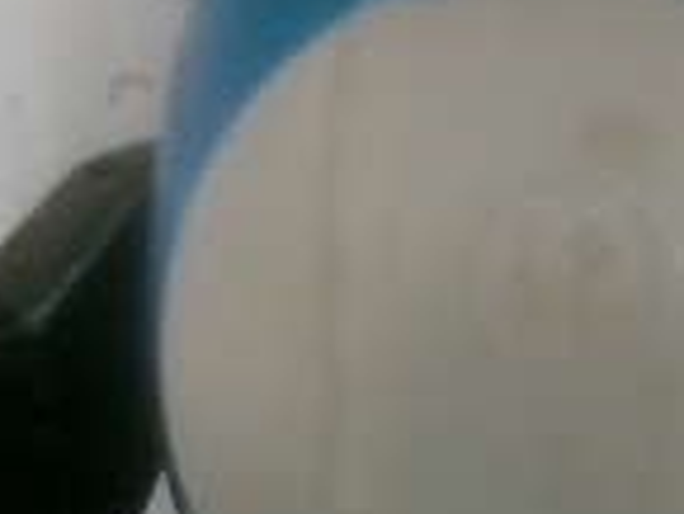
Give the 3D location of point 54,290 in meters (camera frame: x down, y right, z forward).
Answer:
(0.002, -0.021, 0.078)

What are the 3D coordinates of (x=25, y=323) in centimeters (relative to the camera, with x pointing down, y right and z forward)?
(0.4, -2.2, 7.5)

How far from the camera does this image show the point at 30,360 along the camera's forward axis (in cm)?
7.5

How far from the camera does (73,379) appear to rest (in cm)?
7.9

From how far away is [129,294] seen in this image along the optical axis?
0.291ft

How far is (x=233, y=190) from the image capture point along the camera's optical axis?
0.239 ft

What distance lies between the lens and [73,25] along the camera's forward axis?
0.31 meters

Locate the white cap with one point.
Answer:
(563,313)

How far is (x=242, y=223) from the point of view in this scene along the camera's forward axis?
0.236ft

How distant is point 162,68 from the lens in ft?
0.99

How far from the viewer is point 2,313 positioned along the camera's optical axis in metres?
0.08
